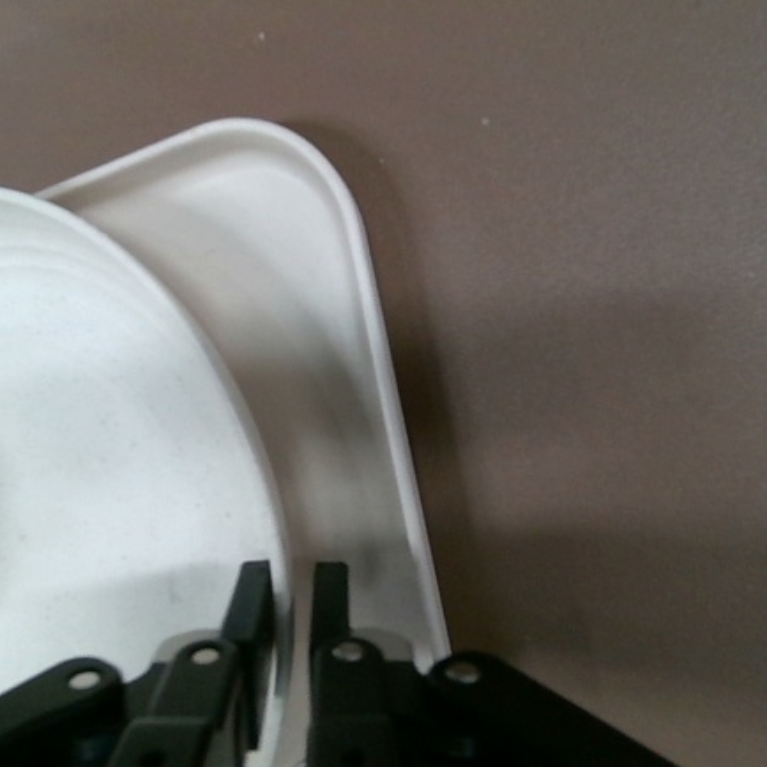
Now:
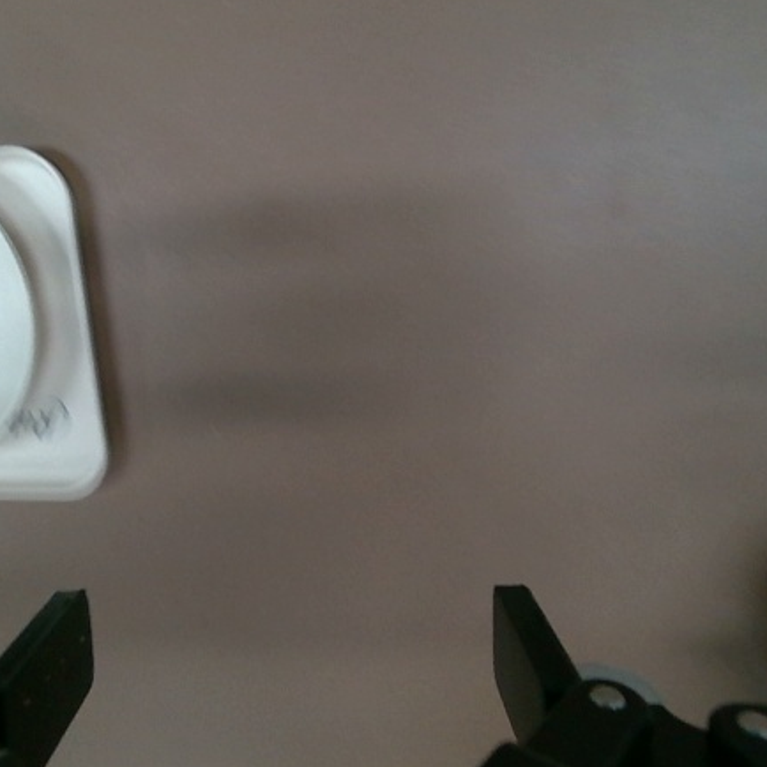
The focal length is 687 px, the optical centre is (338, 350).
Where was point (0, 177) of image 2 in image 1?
[191, 213]
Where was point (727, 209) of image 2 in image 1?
out of view
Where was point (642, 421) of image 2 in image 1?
out of view
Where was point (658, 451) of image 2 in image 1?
out of view
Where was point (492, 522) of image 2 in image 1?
out of view
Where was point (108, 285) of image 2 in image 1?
[478, 456]
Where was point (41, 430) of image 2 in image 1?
out of view
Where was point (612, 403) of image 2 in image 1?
out of view
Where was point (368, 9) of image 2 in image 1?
out of view
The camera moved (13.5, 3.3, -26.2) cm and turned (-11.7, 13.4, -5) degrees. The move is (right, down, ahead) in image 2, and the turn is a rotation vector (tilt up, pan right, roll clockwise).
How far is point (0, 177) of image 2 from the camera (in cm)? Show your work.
In image 1: (191, 213)
Lens distortion: small
Corrected for the turn = (191, 213) rotated by (11.7, -13.4, 5) degrees = (14, 17)
Parallax in y = 17 - 177 = -160 px
Pixels from centre = 17 - 350 = -333 px
Depth = (focal length · move down - pixels from centre · move ahead) / parallax = (687 · 3.3 - (-333) · (-26.2)) / (-160) = (2267.1 - 8724.6) / (-160) = -6457.5 / (-160) = 40.4 cm
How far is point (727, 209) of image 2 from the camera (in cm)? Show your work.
In image 1: out of view, so can't triangulate
Depth by eye ≈ 34.3 cm
